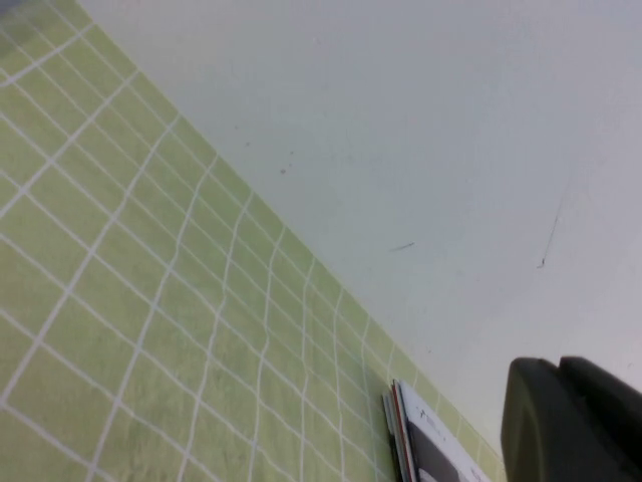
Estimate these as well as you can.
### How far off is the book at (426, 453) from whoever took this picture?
The book at (426, 453) sits about 0.545 metres away.

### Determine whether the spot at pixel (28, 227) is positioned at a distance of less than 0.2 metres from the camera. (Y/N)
N

